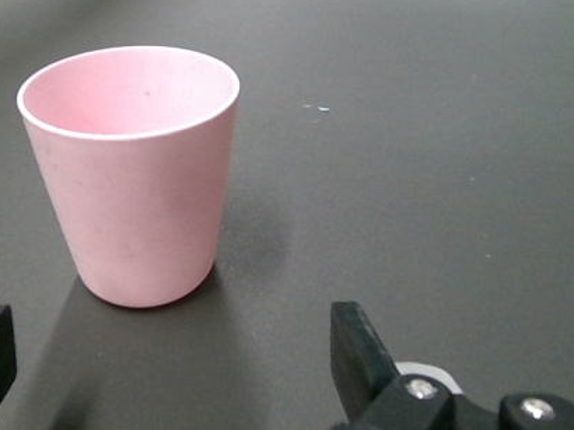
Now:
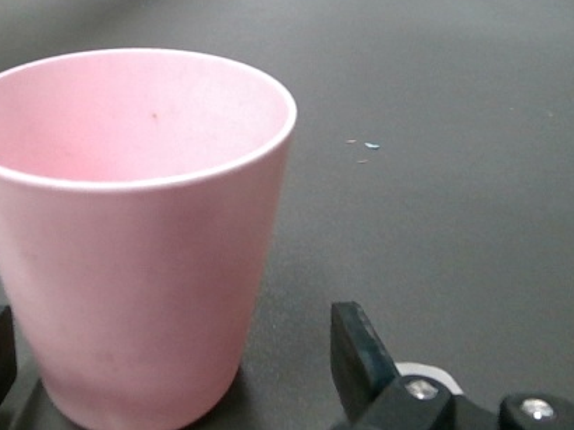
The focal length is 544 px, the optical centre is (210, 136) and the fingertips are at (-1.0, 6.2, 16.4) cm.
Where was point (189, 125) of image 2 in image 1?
[171, 98]
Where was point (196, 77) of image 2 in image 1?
[177, 66]
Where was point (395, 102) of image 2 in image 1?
[348, 72]
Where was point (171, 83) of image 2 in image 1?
[159, 70]
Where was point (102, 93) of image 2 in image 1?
[110, 80]
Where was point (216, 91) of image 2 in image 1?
[190, 75]
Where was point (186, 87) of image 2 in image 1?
[170, 73]
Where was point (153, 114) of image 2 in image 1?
[146, 92]
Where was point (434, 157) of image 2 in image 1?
[374, 117]
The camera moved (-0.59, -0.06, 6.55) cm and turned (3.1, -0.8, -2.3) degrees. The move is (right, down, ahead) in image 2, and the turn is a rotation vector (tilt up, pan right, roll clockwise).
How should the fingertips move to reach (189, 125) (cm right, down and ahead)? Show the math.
Match in image 1: (171, 98)
Lens distortion: small
Without the rotation = (171, 98) rotated by (-3.1, 0.8, 2.3) degrees = (180, 126)
Parallax in x = 180 − 189 = -9 px, too small to triangulate
Depth ≈ 15.5 cm
Right of the camera = (x − centre x) × depth / focal length = (189 − 210) × 15.5 / 544 = -0.6 cm
Down from the camera = (y − centre y) × depth / focal length = (125 − 136) × 15.5 / 544 = -0.3 cm
From the fingertips = (right, down, depth) − fingertips = (-0.6, -0.3, 15.5) − (-1.0, 6.2, 16.4) = (0.4, -6.5, -0.9) cm
Between the fingers? no
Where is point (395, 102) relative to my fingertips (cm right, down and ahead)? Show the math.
Match in image 1: (348, 72)
Lens distortion: small
Without the rotation = (348, 72) rotated by (-3.1, 0.8, 2.3) degrees = (357, 107)
Parallax in x = 357 − 395 = -38 px
Pixels from centre = 357 − 210 = 147 px
Depth = (focal length × move right − pixels from centre × move ahead) / parallax = (544 × (-0.59) − 147 × 6.55) / (-38) = (-320.96 − 962.85) / (-38) = -1283.81 / (-38) = 33.8 cm
Right of the camera = (x − centre x) × depth / focal length = (395 − 210) × 33.8 / 544 = 11.5 cm
Down from the camera = (y − centre y) × depth / focal length = (102 − 136) × 33.8 / 544 = -2.1 cm
From the fingertips = (right, down, depth) − fingertips = (11.5, -2.1, 33.8) − (-1.0, 6.2, 16.4) = (12.5, -8.3, 17.4) cm
Between the fingers? no
